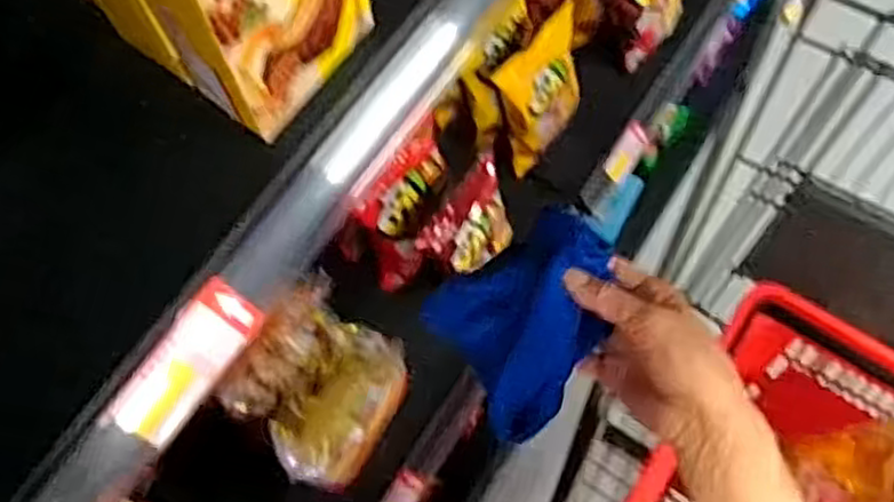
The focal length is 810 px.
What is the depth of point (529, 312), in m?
0.524
